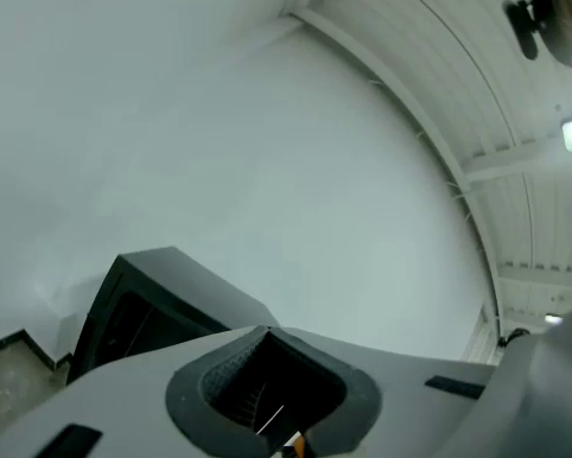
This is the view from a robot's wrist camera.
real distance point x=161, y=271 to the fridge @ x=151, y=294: 0.07 m
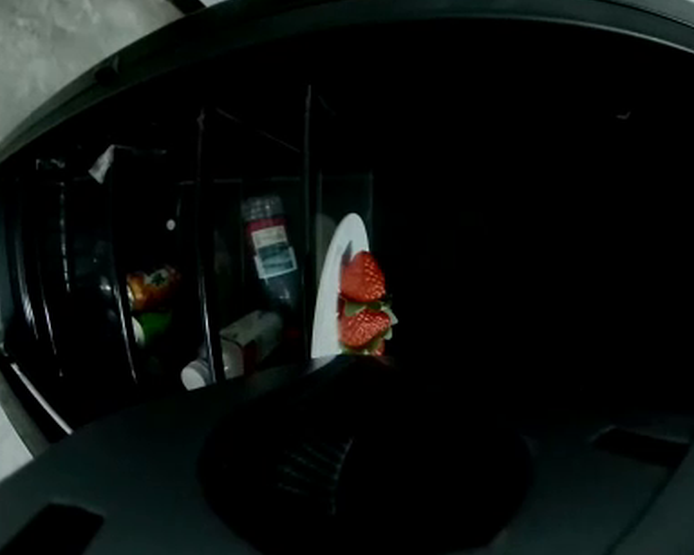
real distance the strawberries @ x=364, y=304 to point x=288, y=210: 0.28 m
